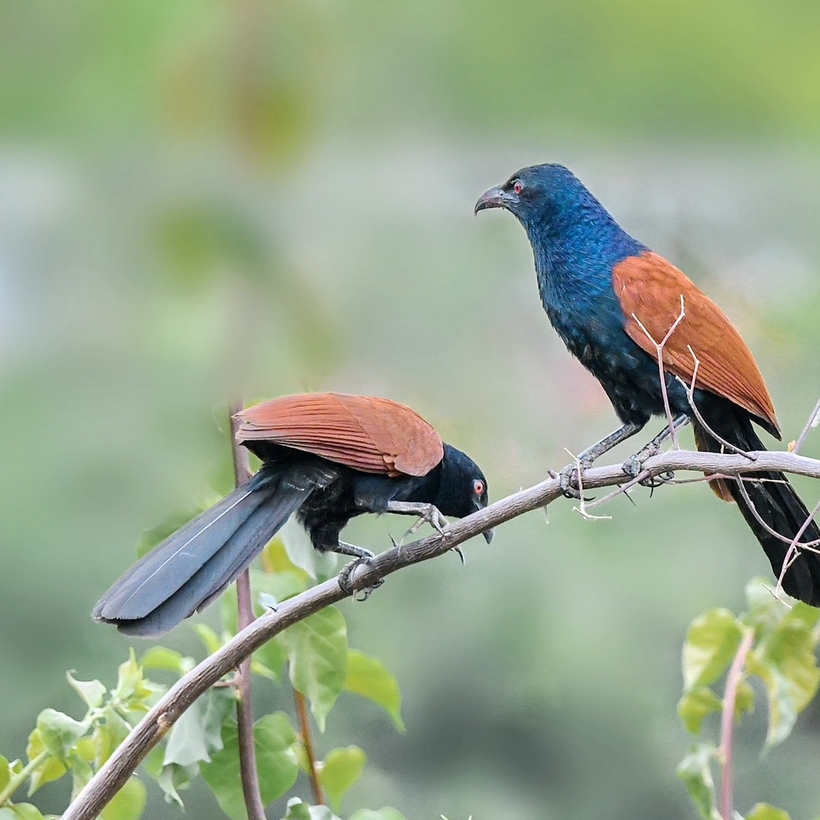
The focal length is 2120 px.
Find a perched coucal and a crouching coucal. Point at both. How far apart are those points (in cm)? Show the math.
Perched coucal: pixel (694, 351), depth ≈ 160.5 cm
Crouching coucal: pixel (303, 485), depth ≈ 151.6 cm
Offset in the image plane ≈ 30.7 cm
Depth offset = 160.5 - 151.6 = 8.9 cm
Total distance = √(offset in the image plane² + depth offset²) = √(30.7² + 8.9²) = 32.0 cm
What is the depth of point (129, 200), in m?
1.61
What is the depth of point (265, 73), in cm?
154.1
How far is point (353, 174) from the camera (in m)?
1.77
